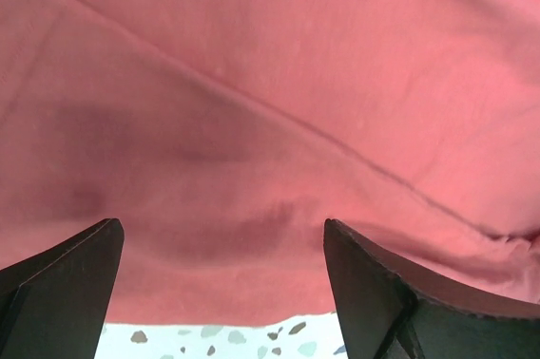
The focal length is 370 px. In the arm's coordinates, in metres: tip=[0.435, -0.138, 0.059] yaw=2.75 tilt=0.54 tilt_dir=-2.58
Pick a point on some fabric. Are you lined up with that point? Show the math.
Fabric: pixel (221, 92)
Spot straight below the gripper: (197, 182)
Gap right in the picture ≈ 0.012 m
Gap up in the picture ≈ 0.044 m
Picture right, in the arm's axes = (cos(yaw), sin(yaw)) = (cos(2.75), sin(2.75)) = (-0.924, 0.382)
Picture up, in the arm's axes = (-sin(yaw), cos(yaw)) = (-0.382, -0.924)
Move = gap right × picture right + gap up × picture up = 0.012 × (-0.924, 0.382) + 0.044 × (-0.382, -0.924) = (-0.028, -0.036) m
Goal = tip + move = (0.435, -0.138) + (-0.028, -0.036) = (0.407, -0.174) m
Distance to move = √((-0.028)² + (-0.036)²) = 0.046 m
Lined up (within 0.02 m)? 0.046 ≥ 0.02, so no
